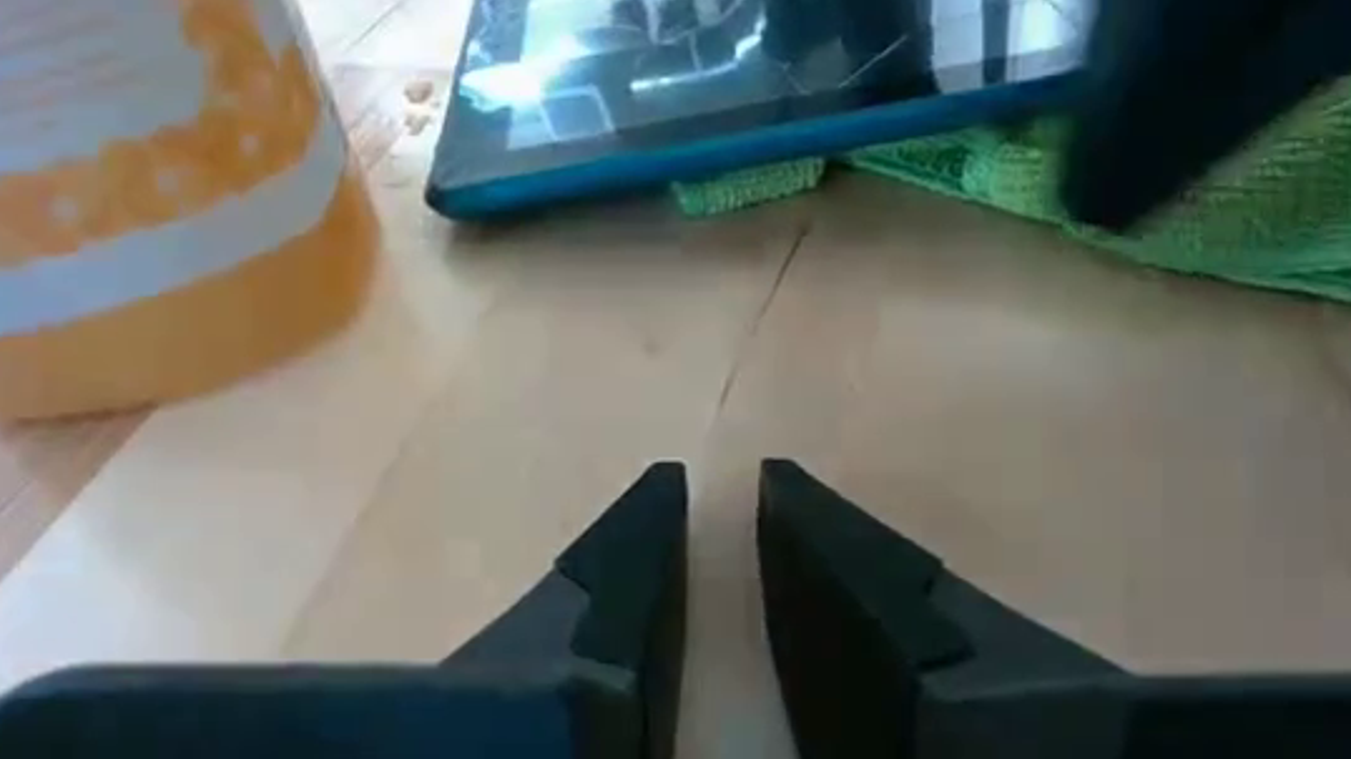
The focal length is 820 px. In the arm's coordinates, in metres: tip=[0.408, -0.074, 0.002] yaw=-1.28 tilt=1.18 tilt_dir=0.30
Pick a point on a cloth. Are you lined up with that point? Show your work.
Cloth: at (1269, 209)
Spot straight below the gripper: (719, 547)
Offset right in the image ≈ 0.091 m
Offset up in the image ≈ 0.045 m
Image right, in the arm's axes = (cos(yaw), sin(yaw)) = (cos(-1.28), sin(-1.28)) = (0.287, -0.958)
Image up, in the arm's axes = (-sin(yaw), cos(yaw)) = (0.958, 0.287)
Move = offset right × image right + offset up × image up = 0.091 × (0.287, -0.958) + 0.045 × (0.958, 0.287) = (0.069, -0.074) m
Target = tip + move = (0.408, -0.074) + (0.069, -0.074) = (0.477, -0.148) m
Length of the move = √(0.069² + (-0.074)²) = 0.101 m
Lined up (within 0.02 m)? 0.101 ≥ 0.02, so no
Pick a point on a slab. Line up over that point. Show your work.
Slab: at (767, 46)
Spot straight below the gripper: (719, 547)
Offset right in the image ≈ 0.015 m
Offset up in the image ≈ 0.104 m
Image right, in the arm's axes = (cos(yaw), sin(yaw)) = (cos(-1.28), sin(-1.28)) = (0.287, -0.958)
Image up, in the arm's axes = (-sin(yaw), cos(yaw)) = (0.958, 0.287)
Move = offset right × image right + offset up × image up = 0.015 × (0.287, -0.958) + 0.104 × (0.958, 0.287) = (0.104, 0.015) m
Target = tip + move = (0.408, -0.074) + (0.104, 0.015) = (0.512, -0.059) m
Length of the move = √(0.104² + 0.015²) = 0.105 m
Lined up to begin with (within 0.02 m)? 0.105 ≥ 0.02, so no
